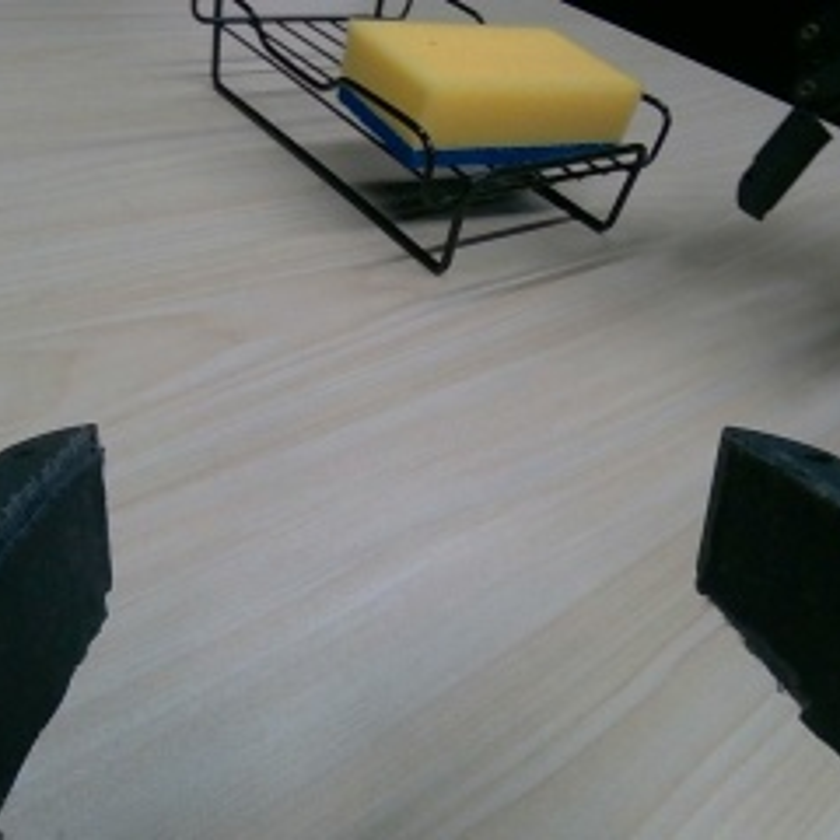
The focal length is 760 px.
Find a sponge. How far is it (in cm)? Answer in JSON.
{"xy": [505, 92], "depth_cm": 29.4}
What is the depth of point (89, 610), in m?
0.094
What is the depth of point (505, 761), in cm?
17.1
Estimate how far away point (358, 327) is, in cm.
27.7
